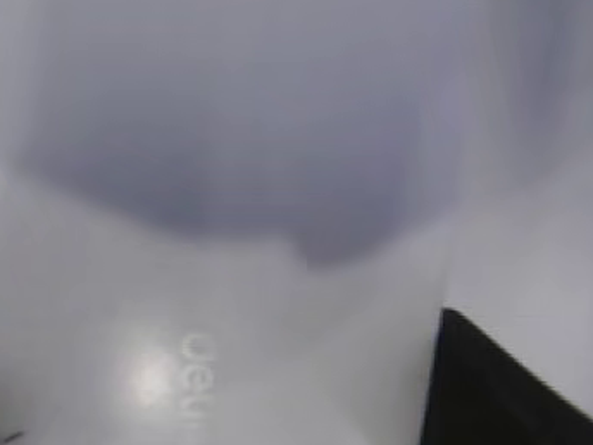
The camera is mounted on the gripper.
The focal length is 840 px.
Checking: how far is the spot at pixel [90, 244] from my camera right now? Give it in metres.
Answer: From the lens, the spot at pixel [90, 244] is about 0.098 m away.
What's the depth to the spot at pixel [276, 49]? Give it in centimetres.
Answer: From the lens, the spot at pixel [276, 49] is about 9.3 cm away.
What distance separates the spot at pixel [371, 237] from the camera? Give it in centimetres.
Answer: Looking through the camera, the spot at pixel [371, 237] is about 10.3 cm away.
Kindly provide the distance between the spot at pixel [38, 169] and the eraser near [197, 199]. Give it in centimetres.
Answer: Taking depth into account, the spot at pixel [38, 169] and the eraser near [197, 199] are 1.8 cm apart.
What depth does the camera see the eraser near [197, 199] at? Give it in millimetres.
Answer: In this image, the depth of the eraser near [197, 199] is roughly 97 mm.
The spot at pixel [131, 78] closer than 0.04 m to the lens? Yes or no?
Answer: No
